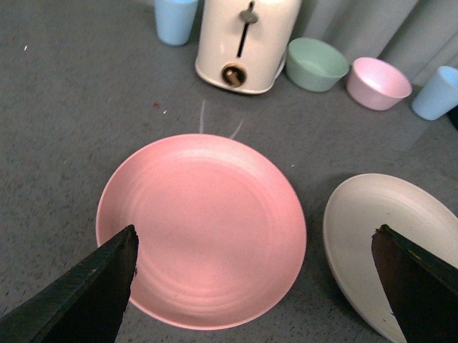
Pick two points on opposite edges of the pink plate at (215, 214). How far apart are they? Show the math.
True size ≈ 22.5 cm
Edges: (152, 143), (254, 318)
Apparent size = sqrt((254 - 152)^2 + (318 - 143)^2) = 203 px
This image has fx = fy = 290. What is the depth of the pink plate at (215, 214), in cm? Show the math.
Distance from the camera = focal length * true size / apparent size = 290 * 22.5 / 203 = 32.1 cm
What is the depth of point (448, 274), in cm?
7.3
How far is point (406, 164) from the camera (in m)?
0.472
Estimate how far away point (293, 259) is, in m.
0.299
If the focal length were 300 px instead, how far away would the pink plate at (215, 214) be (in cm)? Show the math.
Distance from the camera = focal length * true size / apparent size = 300 * 22.5 / 203 = 33.3 cm
